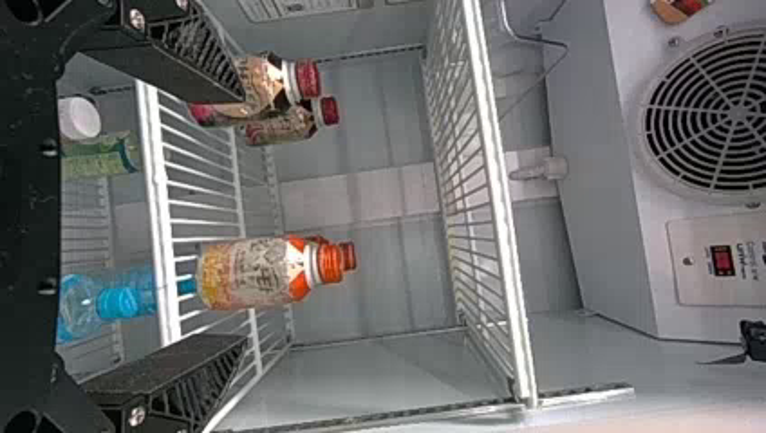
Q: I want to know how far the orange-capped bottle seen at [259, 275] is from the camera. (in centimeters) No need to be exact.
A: 36 centimeters
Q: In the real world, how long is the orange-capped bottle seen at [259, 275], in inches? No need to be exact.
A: 5 inches
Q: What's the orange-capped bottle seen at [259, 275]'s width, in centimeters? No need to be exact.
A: 6 centimeters
